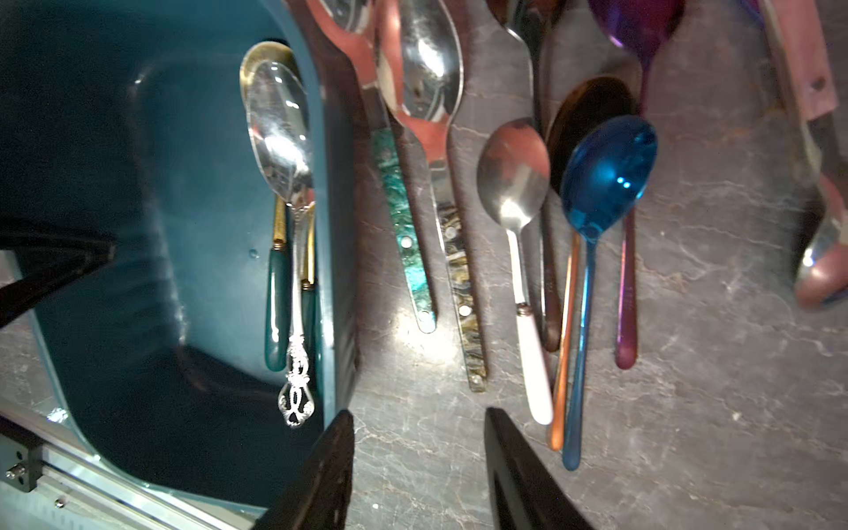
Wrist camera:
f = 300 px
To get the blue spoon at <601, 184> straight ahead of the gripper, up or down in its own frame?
Move the gripper up.

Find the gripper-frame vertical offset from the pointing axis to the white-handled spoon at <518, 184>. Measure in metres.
The gripper should go 0.053 metres up.

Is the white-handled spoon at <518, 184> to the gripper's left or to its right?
It's right for the white-handled spoon at <518, 184>.

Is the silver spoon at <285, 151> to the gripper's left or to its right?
It's left for the silver spoon at <285, 151>.

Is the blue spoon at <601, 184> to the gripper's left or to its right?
It's right for the blue spoon at <601, 184>.

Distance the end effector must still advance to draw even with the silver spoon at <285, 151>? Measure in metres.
About 0.094 metres, forward only.

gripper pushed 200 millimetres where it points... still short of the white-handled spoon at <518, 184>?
No.

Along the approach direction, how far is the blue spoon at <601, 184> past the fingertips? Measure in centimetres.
Close to 7.3 centimetres.

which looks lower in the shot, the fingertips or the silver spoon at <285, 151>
In the shot, the fingertips appear lower than the silver spoon at <285, 151>.

